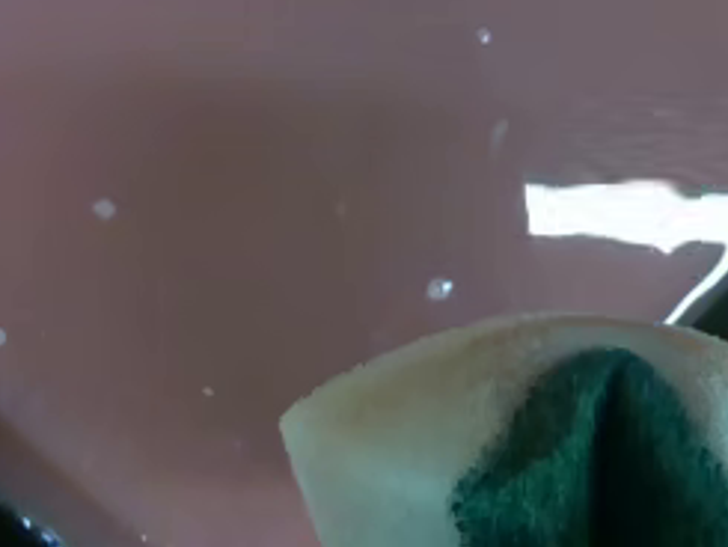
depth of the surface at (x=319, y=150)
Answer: I'd say 233mm.
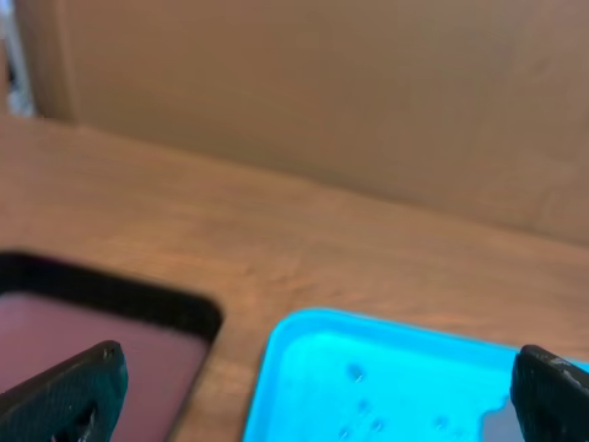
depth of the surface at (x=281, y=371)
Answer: I'd say 297mm.
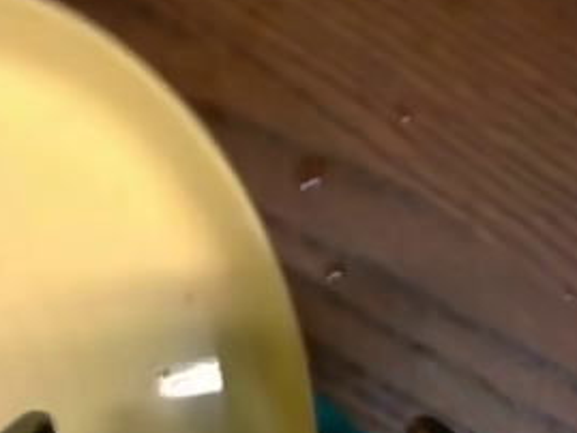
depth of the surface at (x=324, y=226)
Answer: I'd say 156mm.
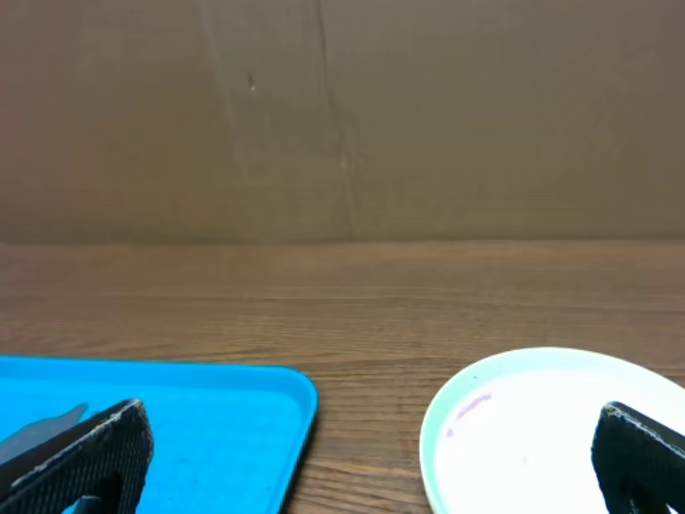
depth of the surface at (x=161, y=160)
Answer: I'd say 685mm.
